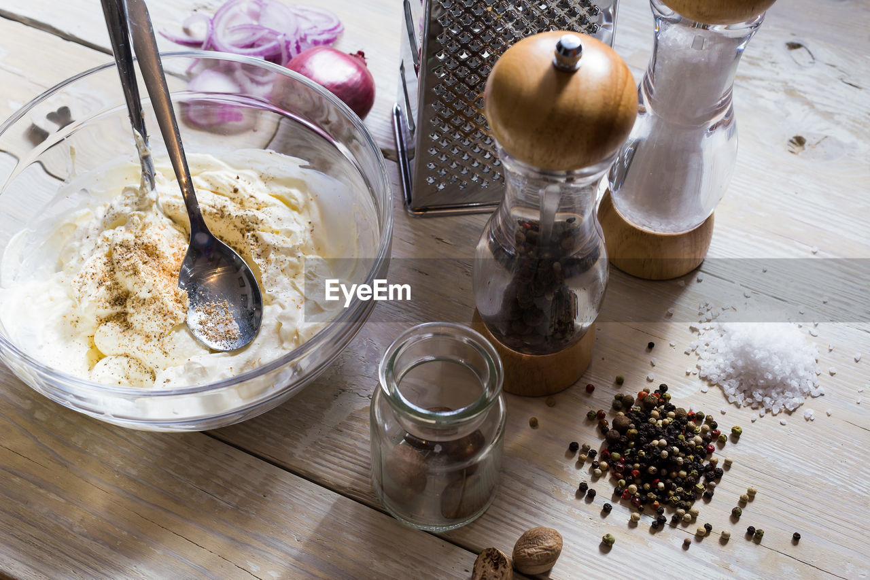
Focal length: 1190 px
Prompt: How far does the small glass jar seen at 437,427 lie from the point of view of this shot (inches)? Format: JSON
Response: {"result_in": 20.4}

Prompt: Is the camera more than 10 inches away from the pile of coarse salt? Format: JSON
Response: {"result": true}

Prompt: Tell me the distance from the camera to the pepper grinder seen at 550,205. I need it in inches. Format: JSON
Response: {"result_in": 20.6}

